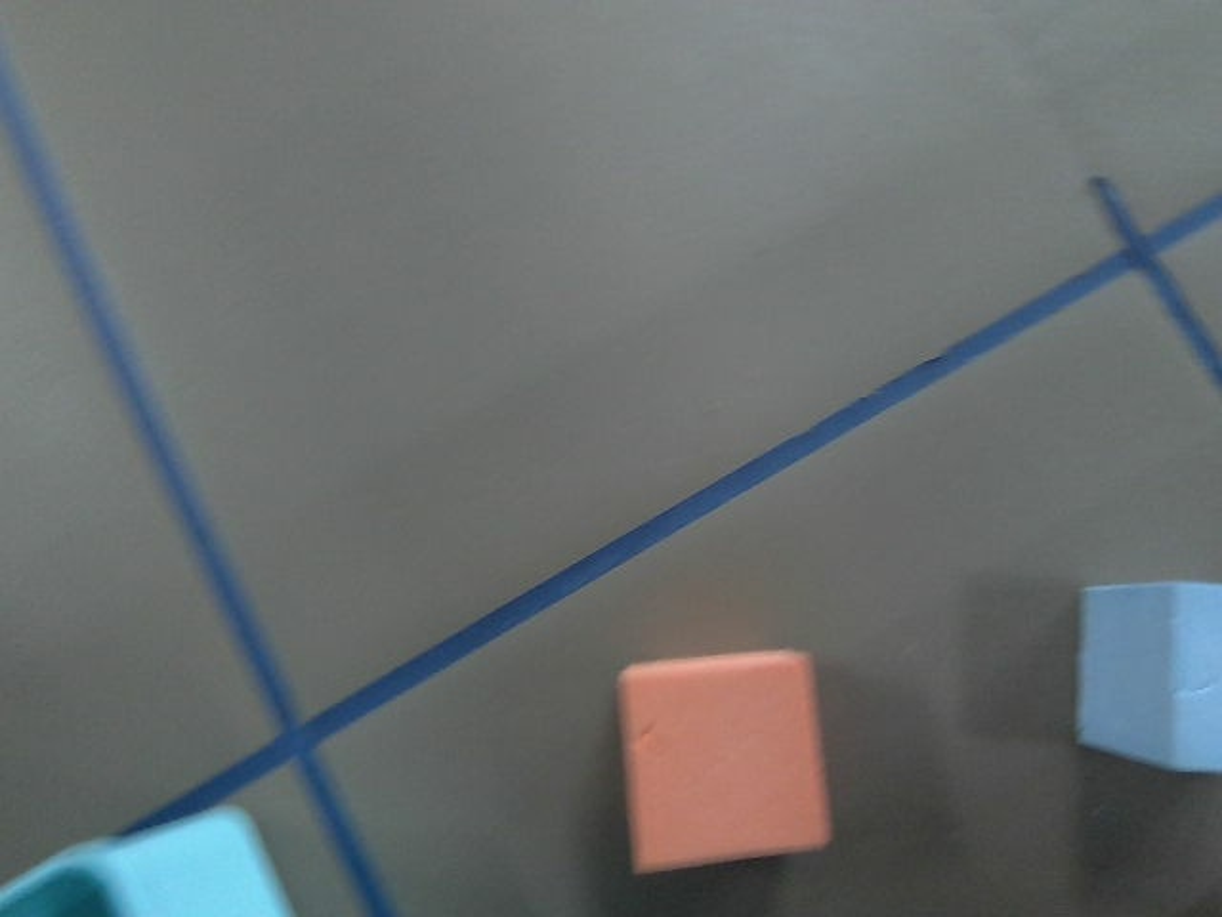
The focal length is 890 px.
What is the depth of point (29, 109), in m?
0.390
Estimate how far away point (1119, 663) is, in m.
0.328
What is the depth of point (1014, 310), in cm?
37.5
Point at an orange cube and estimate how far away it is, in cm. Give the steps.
Position in the image: (722, 749)
Endpoints: (710, 657), (733, 858)
Size in the image = √((733 - 710)² + (858 - 657)²) = 202 px
Actual size ≈ 6.4 cm
Distance = focal length · actual size / size in the image = 890 · 6.4 / 202 = 28.2 cm
